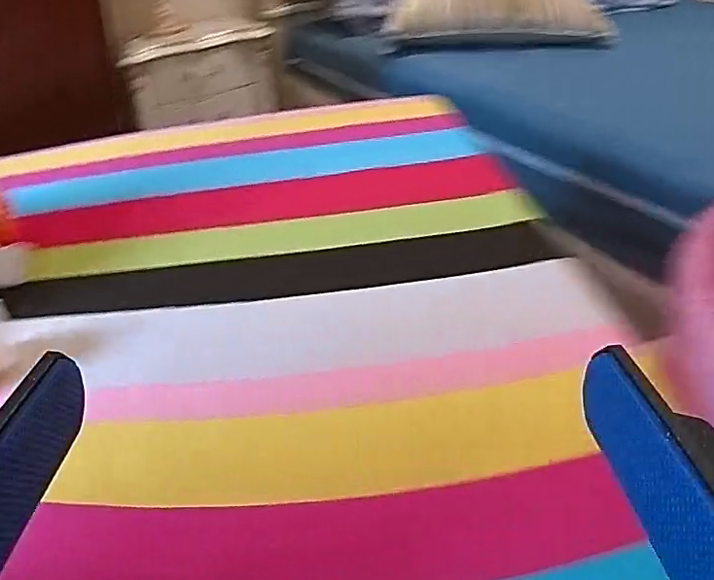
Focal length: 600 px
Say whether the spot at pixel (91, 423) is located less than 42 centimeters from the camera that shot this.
yes
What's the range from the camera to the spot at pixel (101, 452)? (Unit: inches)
I'd estimate 9.1 inches.
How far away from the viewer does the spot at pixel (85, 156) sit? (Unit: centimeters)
The camera is 55.2 centimeters from the spot at pixel (85, 156).
